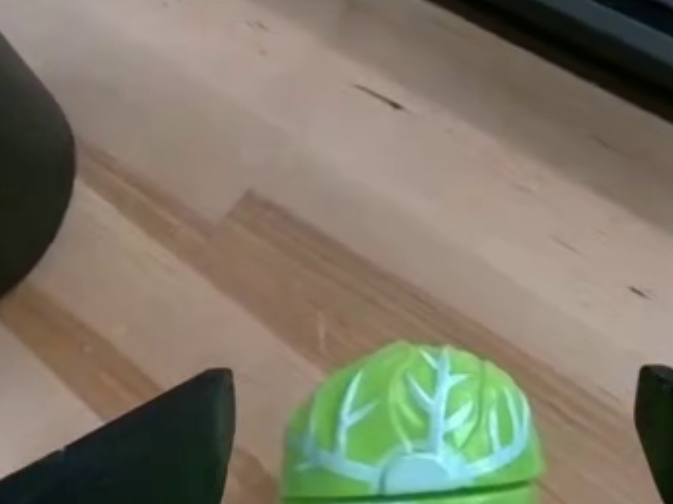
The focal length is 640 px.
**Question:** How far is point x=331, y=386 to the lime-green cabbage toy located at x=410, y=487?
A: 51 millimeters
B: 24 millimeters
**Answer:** B

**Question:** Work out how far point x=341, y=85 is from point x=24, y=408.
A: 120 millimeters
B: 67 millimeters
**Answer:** A

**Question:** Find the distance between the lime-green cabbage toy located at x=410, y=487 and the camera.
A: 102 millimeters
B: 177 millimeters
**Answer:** A

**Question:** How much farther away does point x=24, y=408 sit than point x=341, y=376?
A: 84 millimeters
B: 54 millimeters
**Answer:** B

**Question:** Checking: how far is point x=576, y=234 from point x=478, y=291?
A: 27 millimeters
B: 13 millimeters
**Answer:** A

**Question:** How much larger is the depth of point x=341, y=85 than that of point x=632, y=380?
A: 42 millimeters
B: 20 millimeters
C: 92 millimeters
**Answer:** A

